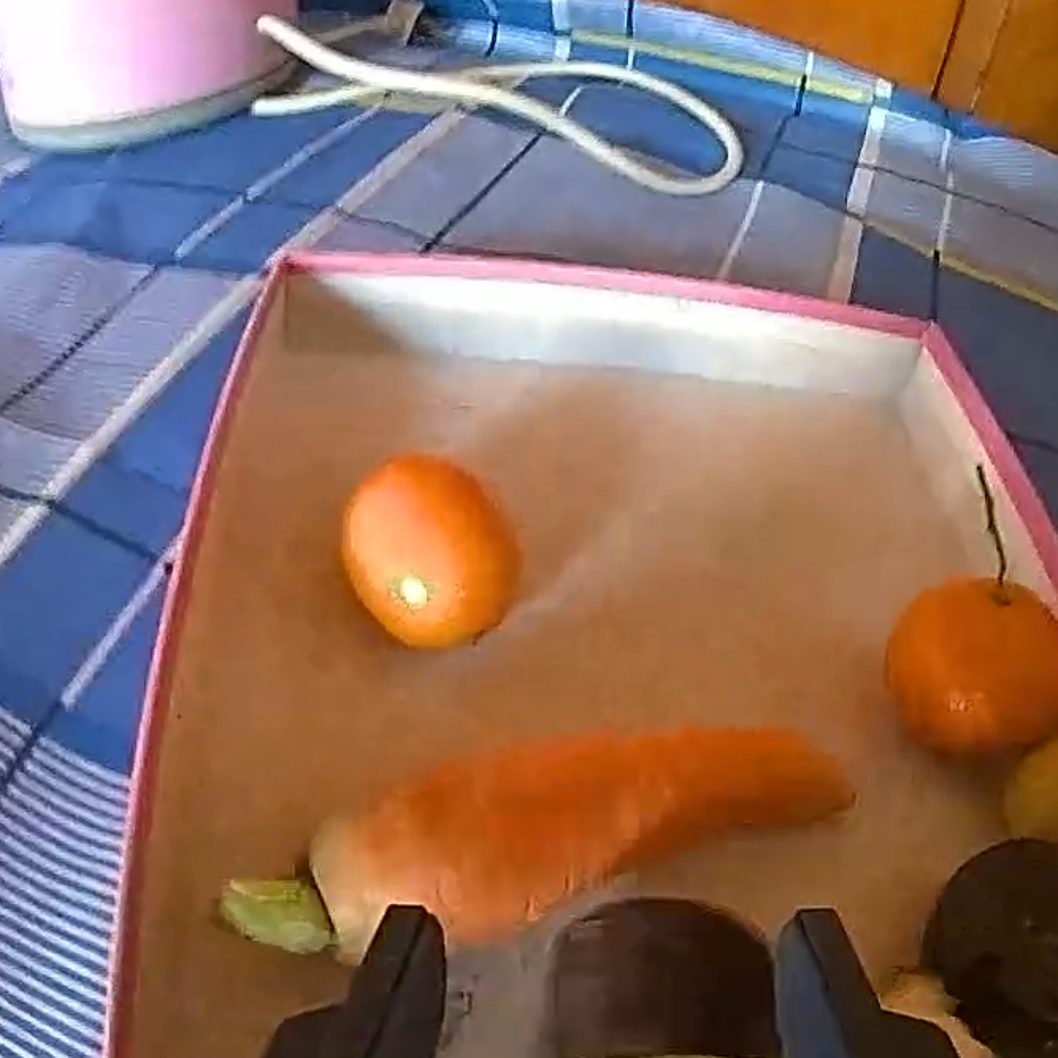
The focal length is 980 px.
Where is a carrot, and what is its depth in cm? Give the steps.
Location: (584, 822)
Edges: (498, 748), (555, 903)
Size in pixels = √((555 - 498)² + (903 - 748)²) = 165 px
Actual size ≈ 2.6 cm
Distance = focal length · actual size / size in pixels = 980 · 2.6 / 165 = 15.4 cm
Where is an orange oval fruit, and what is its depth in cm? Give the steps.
Location: (433, 551)
Edges: (373, 469), (484, 635)
Size in pixels = √((484 - 373)² + (635 - 469)²) = 200 px
Actual size ≈ 3.9 cm
Distance = focal length · actual size / size in pixels = 980 · 3.9 / 200 = 19.1 cm
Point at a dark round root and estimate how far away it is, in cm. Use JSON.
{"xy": [1035, 973], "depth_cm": 15.3}
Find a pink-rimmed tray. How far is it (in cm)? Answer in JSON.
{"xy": [184, 586], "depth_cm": 16.4}
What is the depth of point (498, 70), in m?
0.401
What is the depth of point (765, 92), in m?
0.439
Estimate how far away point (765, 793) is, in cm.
17.5
